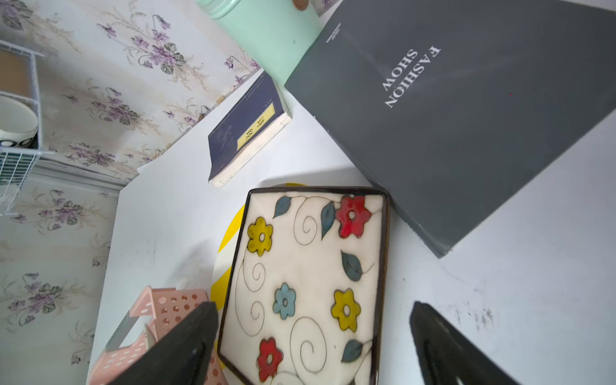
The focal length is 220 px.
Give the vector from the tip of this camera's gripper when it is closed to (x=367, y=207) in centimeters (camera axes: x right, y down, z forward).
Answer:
(5.4, -3.6, 10.8)

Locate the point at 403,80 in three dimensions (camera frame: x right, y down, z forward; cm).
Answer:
(8.8, -9.8, 20.4)

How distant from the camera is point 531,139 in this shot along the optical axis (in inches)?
5.73

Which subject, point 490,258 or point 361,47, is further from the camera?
point 361,47

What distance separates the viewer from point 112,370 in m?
0.35

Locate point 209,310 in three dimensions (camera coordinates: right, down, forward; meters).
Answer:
(-0.043, 0.047, 0.091)

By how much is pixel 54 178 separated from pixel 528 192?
1028 mm

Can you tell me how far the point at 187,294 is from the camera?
12.66 inches

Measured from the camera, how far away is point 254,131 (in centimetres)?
35.6

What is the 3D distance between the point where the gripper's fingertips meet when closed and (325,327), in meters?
0.13

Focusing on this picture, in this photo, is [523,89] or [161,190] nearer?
[523,89]

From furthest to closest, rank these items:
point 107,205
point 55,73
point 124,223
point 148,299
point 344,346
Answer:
point 107,205
point 124,223
point 55,73
point 148,299
point 344,346

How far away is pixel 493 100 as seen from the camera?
162mm

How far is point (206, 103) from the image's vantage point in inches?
20.84

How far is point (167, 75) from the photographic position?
0.46 m

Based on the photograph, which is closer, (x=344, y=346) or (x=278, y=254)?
(x=344, y=346)

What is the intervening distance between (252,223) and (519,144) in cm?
28.3

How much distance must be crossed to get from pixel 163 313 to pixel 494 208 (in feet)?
1.21

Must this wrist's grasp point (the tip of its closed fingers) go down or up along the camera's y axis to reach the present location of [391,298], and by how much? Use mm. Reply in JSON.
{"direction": "down", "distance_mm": 44}

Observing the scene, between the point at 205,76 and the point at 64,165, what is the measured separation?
1.783ft

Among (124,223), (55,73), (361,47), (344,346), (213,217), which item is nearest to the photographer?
(344,346)

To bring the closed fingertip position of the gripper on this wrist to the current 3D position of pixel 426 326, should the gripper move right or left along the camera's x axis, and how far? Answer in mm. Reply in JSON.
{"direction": "right", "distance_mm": 46}

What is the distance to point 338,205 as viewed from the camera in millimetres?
224

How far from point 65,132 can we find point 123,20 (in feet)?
1.23

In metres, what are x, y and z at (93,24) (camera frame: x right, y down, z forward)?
(-0.372, -0.267, 0.370)

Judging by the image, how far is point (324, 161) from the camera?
28.4 cm

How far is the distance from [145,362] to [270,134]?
314 mm
